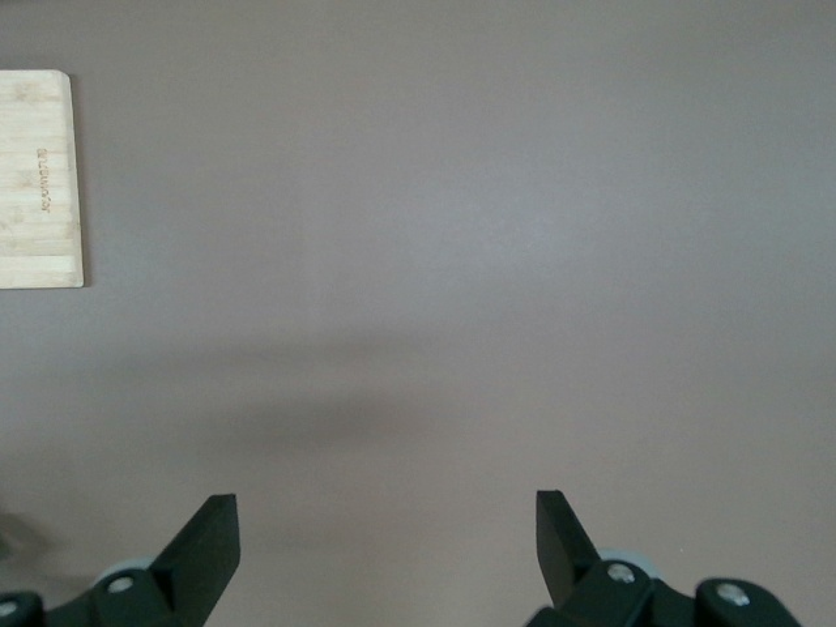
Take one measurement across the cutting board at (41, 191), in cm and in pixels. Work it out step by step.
Real size: about 23.7 cm
Opposite edges: (41, 71), (41, 286)
Size in pixels = 286 - 71 = 215 px
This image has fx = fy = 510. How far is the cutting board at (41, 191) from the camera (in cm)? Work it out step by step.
Distance from the camera = focal length * real size / size in pixels = 510 * 23.7 / 215 = 56.2 cm
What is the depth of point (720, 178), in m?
0.571
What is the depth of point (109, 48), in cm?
56.0
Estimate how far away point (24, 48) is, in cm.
56.0
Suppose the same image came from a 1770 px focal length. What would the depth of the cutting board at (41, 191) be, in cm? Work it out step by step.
Distance from the camera = focal length * real size / size in pixels = 1770 * 23.7 / 215 = 195.1 cm
